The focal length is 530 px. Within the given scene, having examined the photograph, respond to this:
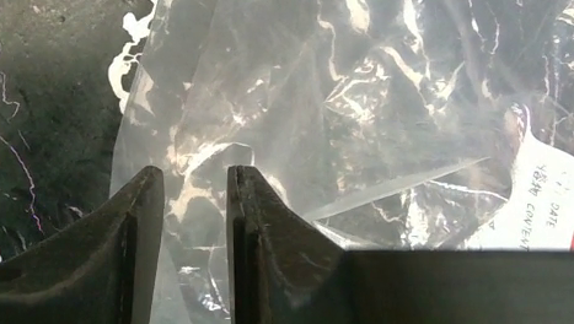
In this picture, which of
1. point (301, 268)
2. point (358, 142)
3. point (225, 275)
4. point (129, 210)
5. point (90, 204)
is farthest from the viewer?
point (358, 142)

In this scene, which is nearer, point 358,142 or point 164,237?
point 164,237

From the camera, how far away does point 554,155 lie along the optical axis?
0.269 meters

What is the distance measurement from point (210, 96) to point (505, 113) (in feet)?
0.533

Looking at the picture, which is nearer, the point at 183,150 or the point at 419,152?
the point at 183,150

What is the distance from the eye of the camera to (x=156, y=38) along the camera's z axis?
199 mm

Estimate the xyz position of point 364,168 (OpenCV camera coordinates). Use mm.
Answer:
(35, 3, 254)

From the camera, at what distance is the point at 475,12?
0.881 ft

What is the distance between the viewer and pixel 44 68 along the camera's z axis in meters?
0.182

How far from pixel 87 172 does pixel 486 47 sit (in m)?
0.202

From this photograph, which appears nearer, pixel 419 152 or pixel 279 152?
pixel 279 152

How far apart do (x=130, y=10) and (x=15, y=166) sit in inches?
2.83

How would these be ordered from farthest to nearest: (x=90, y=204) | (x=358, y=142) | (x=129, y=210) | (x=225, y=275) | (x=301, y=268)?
1. (x=358, y=142)
2. (x=225, y=275)
3. (x=90, y=204)
4. (x=129, y=210)
5. (x=301, y=268)

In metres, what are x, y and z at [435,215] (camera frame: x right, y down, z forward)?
(0.062, 0.022, 0.239)

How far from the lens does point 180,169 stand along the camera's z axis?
213mm

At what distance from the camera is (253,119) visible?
224mm

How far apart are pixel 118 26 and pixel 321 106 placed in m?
0.094

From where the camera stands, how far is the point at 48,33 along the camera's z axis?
0.593 feet

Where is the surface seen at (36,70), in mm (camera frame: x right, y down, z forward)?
(-91, -33, 181)

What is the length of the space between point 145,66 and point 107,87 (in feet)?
0.055

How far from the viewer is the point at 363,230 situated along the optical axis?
0.238 meters

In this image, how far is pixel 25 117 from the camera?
0.599ft

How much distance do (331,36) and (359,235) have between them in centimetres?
8.7
